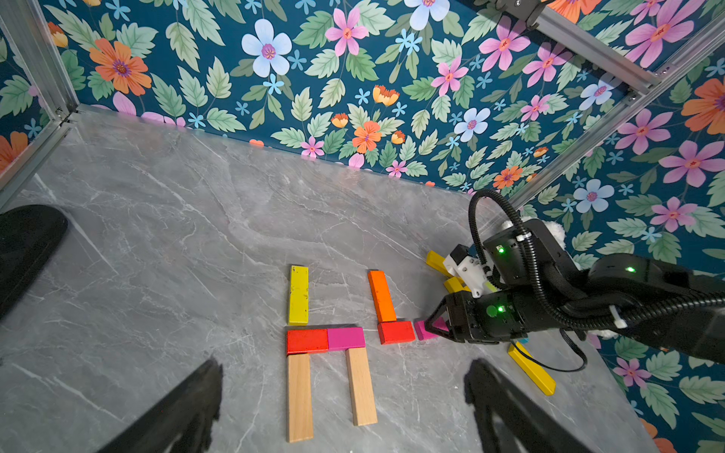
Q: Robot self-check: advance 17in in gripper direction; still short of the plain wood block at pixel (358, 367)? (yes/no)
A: No
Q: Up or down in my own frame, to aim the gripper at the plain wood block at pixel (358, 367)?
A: To aim directly at the plain wood block at pixel (358, 367), the end effector must shift, in its own frame, down.
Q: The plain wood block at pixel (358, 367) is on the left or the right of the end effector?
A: Relative to the gripper, the plain wood block at pixel (358, 367) is on the right.
